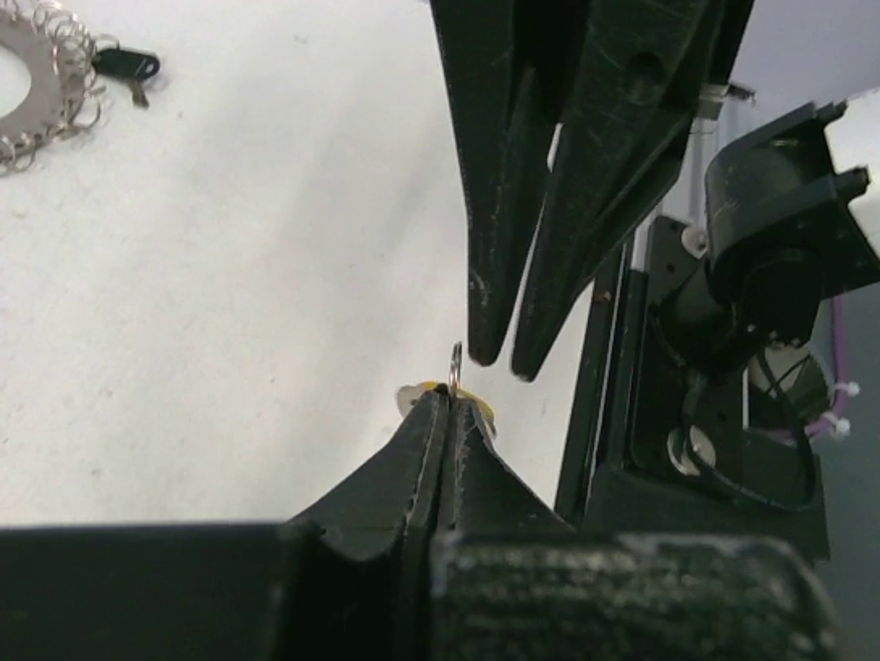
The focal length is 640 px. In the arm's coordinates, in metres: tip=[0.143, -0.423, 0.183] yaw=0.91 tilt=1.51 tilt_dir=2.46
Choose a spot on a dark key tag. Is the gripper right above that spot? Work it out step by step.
Dark key tag: pixel (113, 62)
Where the gripper would land: (359, 581)
Gap right in the picture ≈ -0.188 m
Gap up in the picture ≈ 0.287 m
Picture right, in the arm's axes = (cos(yaw), sin(yaw)) = (cos(0.91), sin(0.91)) = (0.614, 0.790)
Picture up, in the arm's axes = (-sin(yaw), cos(yaw)) = (-0.790, 0.614)
Move = gap right × picture right + gap up × picture up = -0.188 × (0.614, 0.790) + 0.287 × (-0.790, 0.614) = (-0.342, 0.028) m
Goal = tip + move = (0.143, -0.423) + (-0.342, 0.028) = (-0.199, -0.395) m
Distance to move = √((-0.342)² + 0.028²) = 0.343 m
Lined up (within 0.02 m)? 0.343 ≥ 0.02, so no
